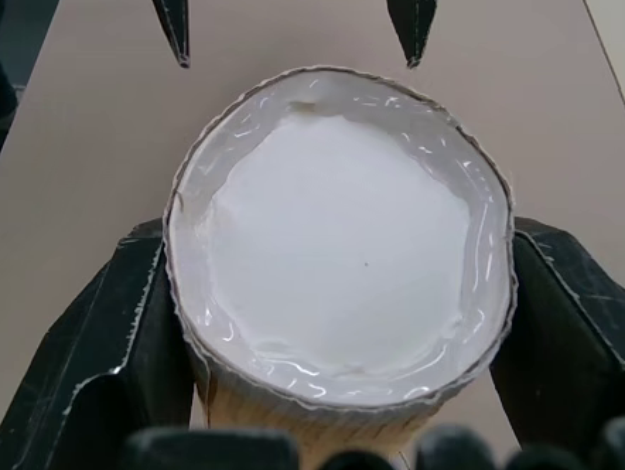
<question>Looking at this photo, what's the depth of the point at (x=269, y=105)?
(A) 0.090 m
(B) 0.051 m</question>
<answer>(A) 0.090 m</answer>
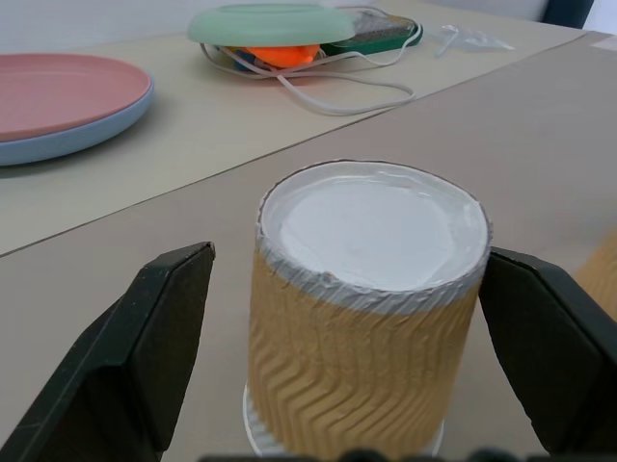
<question>Looking at this photo, what's the depth of the point at (x=134, y=102)?
(A) 0.287 m
(B) 0.616 m
(C) 1.322 m</question>
<answer>(A) 0.287 m</answer>
